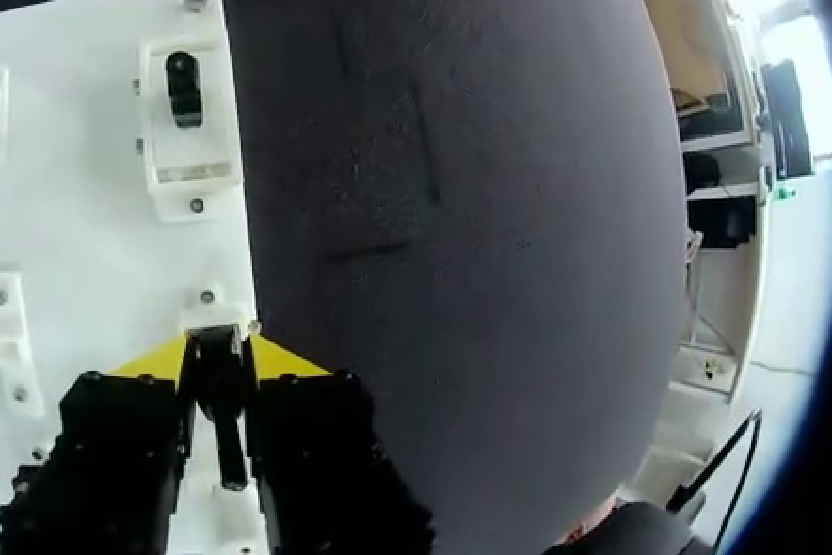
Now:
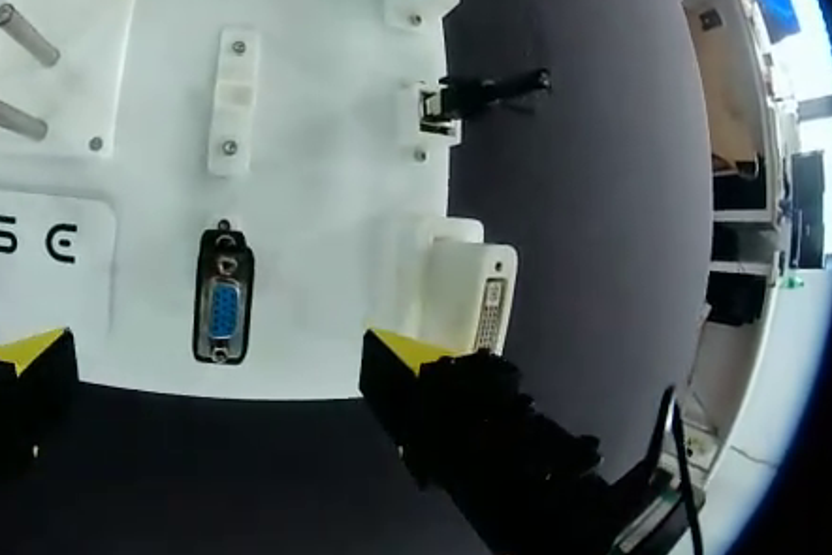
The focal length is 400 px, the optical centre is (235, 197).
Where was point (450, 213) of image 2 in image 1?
hidden
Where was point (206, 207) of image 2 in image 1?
[24, 434]
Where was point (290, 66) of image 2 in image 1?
[56, 303]
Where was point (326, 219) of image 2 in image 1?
hidden
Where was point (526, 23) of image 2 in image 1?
[394, 115]
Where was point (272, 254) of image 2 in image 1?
hidden
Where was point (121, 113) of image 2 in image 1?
out of view
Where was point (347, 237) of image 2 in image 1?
hidden
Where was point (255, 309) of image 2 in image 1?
hidden
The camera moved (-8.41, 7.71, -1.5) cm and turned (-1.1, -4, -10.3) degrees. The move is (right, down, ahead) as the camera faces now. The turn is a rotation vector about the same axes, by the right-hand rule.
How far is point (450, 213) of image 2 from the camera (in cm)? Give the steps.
Same point in image 1: hidden, so can't triangulate
Estimated depth ≈ 16.4 cm
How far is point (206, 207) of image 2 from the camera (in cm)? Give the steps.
Same point in image 1: (24, 434)
Lens distortion: too large to triangulate
Estimated depth ≈ 14.9 cm
